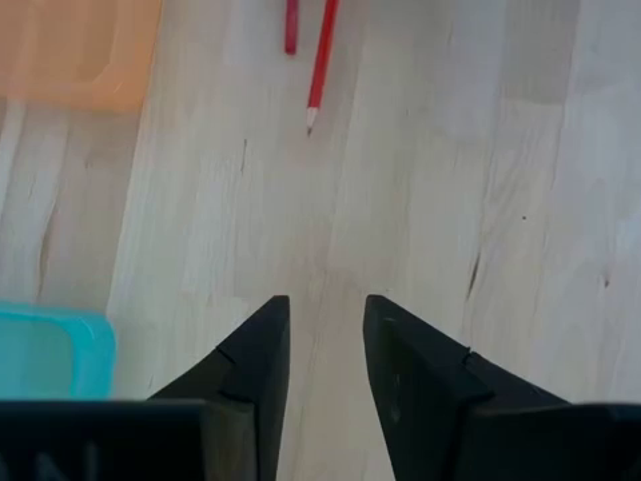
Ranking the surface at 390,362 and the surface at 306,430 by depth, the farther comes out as the surface at 306,430.
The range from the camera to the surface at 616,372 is 300 mm.
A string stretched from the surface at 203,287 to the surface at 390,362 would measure 221 mm.
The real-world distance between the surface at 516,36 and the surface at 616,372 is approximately 236 mm.
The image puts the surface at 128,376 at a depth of 280 mm.
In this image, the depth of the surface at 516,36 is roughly 305 mm.
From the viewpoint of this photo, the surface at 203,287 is 285 mm away.
